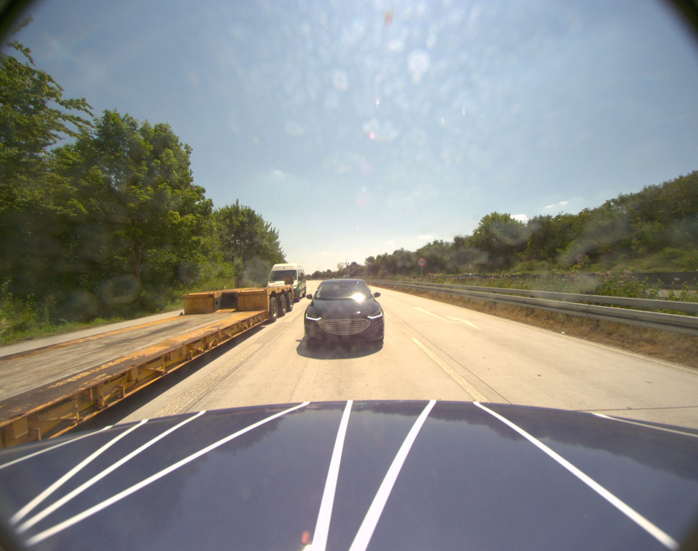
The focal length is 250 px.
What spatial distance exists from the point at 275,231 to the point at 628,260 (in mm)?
43464

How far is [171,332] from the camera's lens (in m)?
5.64

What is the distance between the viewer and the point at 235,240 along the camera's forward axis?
4004cm

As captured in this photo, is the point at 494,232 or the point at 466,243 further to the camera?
the point at 466,243

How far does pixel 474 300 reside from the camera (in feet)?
35.5

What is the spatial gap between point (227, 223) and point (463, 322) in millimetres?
34270

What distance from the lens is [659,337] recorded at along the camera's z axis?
4.44m

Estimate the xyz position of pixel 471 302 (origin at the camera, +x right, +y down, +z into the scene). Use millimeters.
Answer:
(5824, 1139, 11791)

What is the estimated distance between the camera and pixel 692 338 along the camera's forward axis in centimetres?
402

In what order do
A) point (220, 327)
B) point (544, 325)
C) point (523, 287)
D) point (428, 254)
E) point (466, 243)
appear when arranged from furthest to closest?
point (428, 254) > point (466, 243) > point (523, 287) > point (544, 325) > point (220, 327)

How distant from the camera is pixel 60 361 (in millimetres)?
3805

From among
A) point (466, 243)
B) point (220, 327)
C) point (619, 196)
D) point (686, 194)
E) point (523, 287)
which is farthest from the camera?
point (466, 243)

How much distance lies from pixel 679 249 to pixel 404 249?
59137 millimetres

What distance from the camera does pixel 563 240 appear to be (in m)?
27.3

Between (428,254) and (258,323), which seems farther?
(428,254)

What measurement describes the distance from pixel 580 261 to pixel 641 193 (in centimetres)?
653

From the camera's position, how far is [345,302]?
6404 millimetres

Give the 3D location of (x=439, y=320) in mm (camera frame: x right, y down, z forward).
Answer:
(3178, 1498, 8739)

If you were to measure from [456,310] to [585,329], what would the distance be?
477 centimetres

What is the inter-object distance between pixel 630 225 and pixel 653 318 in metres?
22.5

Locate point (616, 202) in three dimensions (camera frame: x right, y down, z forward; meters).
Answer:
(23.53, -6.65, 21.69)

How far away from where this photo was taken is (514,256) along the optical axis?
32.2 m

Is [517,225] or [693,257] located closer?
[693,257]
